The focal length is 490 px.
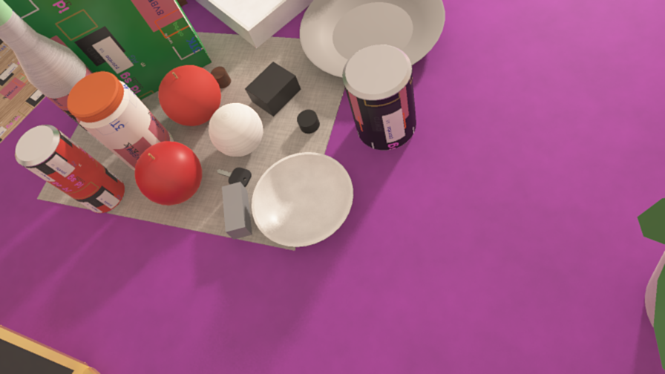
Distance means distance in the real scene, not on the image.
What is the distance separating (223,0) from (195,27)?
6.3cm

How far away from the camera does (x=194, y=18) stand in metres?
0.774

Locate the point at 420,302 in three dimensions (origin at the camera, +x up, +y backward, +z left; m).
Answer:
(-0.120, -0.504, -0.091)

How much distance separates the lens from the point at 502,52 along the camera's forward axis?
626mm

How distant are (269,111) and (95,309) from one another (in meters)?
0.322

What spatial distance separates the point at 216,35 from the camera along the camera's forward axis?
0.743m

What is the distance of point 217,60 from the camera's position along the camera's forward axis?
2.358 ft

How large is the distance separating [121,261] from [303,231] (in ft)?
0.762

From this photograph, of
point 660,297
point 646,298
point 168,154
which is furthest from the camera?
point 168,154

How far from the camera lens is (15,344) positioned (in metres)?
0.486

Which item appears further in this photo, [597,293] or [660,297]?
[597,293]

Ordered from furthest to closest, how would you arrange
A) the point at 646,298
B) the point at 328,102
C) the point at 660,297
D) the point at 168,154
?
1. the point at 328,102
2. the point at 168,154
3. the point at 646,298
4. the point at 660,297

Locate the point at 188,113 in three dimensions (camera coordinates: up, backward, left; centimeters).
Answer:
(9.3, -61.9, 18.4)

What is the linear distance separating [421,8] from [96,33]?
0.425 metres

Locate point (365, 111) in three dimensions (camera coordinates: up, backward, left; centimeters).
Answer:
(8.1, -52.5, -3.6)

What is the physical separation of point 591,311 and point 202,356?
399mm

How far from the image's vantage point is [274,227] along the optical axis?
0.561 meters

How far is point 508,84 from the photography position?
0.602 m

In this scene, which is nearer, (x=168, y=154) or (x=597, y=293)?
(x=597, y=293)

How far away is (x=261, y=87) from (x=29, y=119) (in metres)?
0.387

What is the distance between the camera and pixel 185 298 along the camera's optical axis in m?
0.559

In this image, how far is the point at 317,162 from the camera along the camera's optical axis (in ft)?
1.904

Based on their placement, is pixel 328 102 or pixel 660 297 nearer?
pixel 660 297
